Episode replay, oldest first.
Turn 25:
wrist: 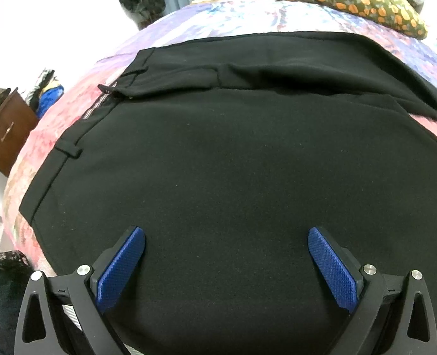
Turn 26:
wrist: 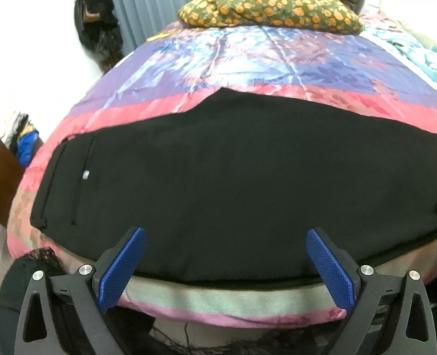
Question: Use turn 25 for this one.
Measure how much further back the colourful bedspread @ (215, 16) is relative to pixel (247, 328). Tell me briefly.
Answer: Something like 34.2 centimetres.

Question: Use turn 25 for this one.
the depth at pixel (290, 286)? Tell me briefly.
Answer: Depth: 8.2 centimetres.

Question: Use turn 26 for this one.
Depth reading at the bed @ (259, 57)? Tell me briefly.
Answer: Estimated at 43.5 centimetres.

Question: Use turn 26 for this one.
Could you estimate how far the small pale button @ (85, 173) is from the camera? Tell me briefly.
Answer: Its depth is about 20.2 centimetres.

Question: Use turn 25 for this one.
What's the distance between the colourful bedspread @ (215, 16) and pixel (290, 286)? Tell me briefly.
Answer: They're about 61.4 centimetres apart.

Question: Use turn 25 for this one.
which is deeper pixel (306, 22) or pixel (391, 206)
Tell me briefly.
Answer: Pixel (306, 22) is further.

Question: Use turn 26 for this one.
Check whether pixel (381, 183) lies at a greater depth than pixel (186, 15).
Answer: no

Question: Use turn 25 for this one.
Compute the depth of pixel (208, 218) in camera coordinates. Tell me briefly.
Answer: Close to 10.5 centimetres.

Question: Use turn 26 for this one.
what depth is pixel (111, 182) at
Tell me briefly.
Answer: Pixel (111, 182) sits about 19.8 centimetres away.

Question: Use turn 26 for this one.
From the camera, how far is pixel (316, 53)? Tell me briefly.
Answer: That's 44.6 centimetres.

